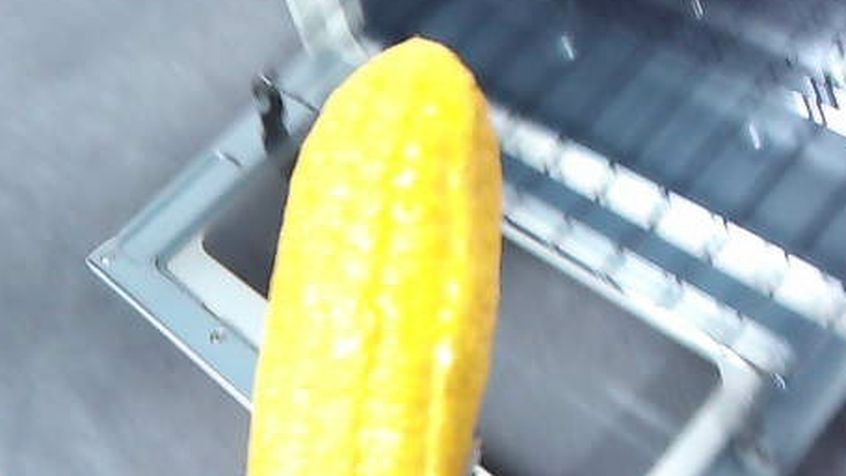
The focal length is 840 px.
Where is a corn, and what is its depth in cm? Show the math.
Pixel: (385, 277)
Edges: (253, 410), (472, 422)
Apparent size = sqrt((472 - 253)^2 + (422 - 410)^2) = 219 px
True size ≈ 3.1 cm
Distance = focal length * true size / apparent size = 840 * 3.1 / 219 = 11.9 cm
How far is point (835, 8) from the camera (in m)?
0.350
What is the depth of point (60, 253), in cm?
45.8
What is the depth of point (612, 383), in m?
0.360
